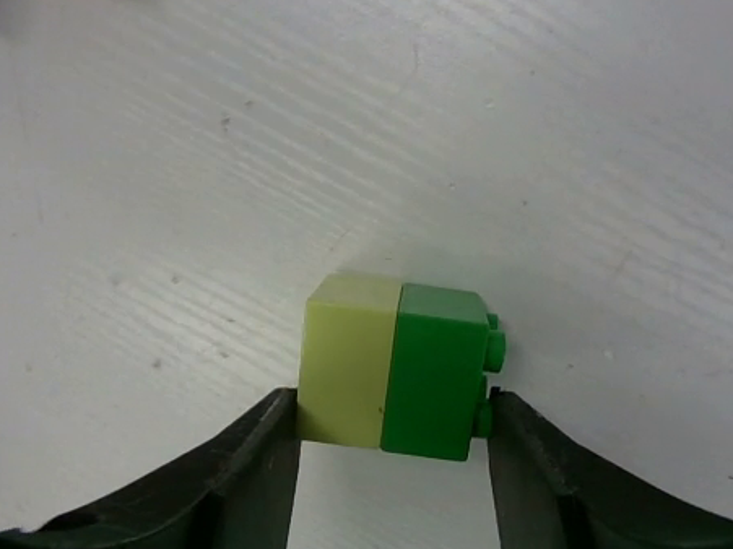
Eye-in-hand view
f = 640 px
So, is the lime brick at pixel x=353, y=309 more than 1.4 cm away from the straight line the gripper's pointing along? Reply YES or NO. YES
Which horizontal direction in the frame should the gripper slide to get away from the green brick at pixel x=451, y=340? left
